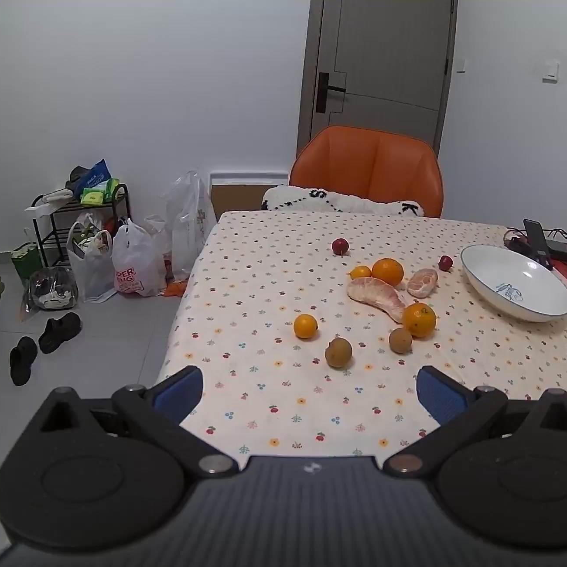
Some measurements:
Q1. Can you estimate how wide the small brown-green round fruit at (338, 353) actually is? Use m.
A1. 0.028 metres

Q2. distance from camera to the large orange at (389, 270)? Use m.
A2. 0.424 metres

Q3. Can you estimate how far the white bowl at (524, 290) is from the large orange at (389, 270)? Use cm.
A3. 26.5 centimetres

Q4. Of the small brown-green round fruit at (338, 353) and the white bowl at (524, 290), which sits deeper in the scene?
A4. The white bowl

